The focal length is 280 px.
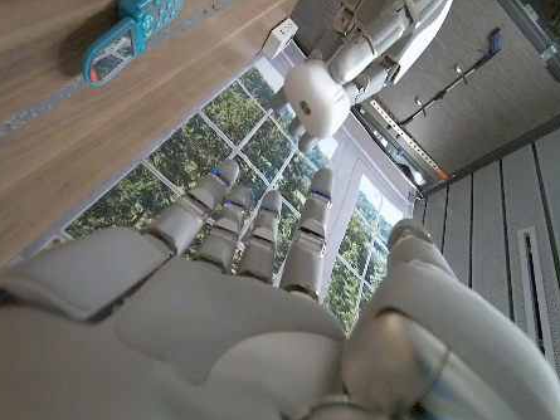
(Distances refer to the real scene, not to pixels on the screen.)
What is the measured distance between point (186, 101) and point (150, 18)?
327mm

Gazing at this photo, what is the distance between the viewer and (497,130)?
187.8 cm

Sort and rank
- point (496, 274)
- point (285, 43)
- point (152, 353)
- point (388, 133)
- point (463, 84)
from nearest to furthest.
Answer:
point (152, 353) → point (285, 43) → point (496, 274) → point (463, 84) → point (388, 133)

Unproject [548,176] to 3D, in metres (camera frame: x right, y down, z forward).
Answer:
(1.493, -0.171, 1.583)

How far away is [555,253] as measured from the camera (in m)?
1.328

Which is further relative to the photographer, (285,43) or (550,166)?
(550,166)

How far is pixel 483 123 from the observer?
189.2 centimetres

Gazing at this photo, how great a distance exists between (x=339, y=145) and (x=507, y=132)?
1.536 m

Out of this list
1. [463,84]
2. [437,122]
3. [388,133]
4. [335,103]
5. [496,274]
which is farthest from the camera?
[388,133]

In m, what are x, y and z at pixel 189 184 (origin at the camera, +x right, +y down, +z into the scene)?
(-0.205, -0.053, 0.627)

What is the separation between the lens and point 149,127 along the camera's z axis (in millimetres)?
543

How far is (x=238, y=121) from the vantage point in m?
0.773

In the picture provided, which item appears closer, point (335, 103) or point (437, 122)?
point (335, 103)

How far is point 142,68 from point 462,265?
6.201 feet

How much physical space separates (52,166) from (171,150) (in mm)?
285

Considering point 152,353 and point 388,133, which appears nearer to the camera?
point 152,353

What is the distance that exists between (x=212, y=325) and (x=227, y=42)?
0.665 meters

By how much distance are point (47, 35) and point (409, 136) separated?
2303mm

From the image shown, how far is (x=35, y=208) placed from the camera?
0.384 m

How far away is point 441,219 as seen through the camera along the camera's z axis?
206.7 cm

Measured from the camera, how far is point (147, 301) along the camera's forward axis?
0.061 metres

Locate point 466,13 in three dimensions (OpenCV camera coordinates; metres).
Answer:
(1.030, -1.008, 1.582)

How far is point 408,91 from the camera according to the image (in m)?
1.972
